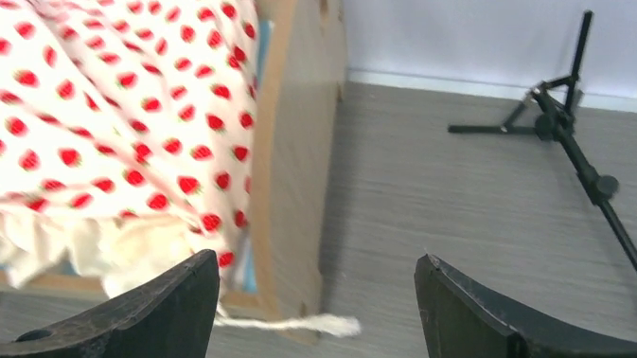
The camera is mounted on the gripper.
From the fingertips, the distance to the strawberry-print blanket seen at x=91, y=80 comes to 13.3 inches.
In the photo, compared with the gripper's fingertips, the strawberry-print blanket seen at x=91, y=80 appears higher.
